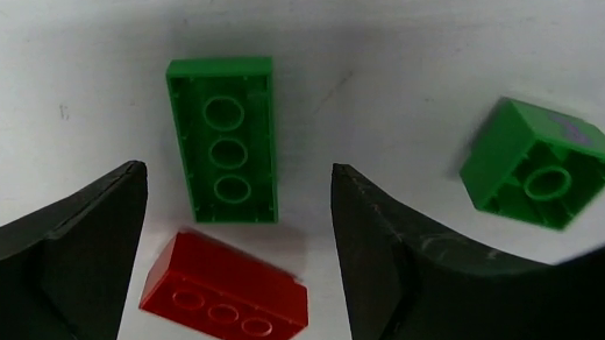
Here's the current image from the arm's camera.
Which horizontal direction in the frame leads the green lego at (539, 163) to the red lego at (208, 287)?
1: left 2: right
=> 1: left
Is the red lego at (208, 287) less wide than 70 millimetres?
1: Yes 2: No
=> 1: Yes
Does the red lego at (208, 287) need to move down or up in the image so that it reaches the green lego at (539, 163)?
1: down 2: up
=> 2: up
